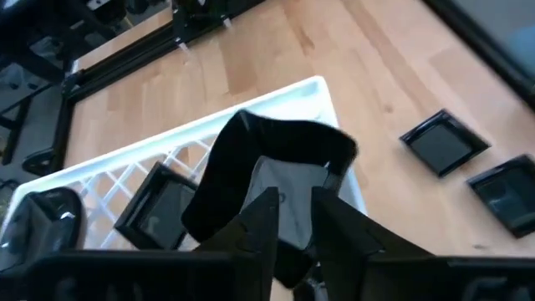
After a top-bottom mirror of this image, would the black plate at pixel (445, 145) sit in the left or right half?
Right

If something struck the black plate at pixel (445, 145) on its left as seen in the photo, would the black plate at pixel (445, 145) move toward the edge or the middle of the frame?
The edge

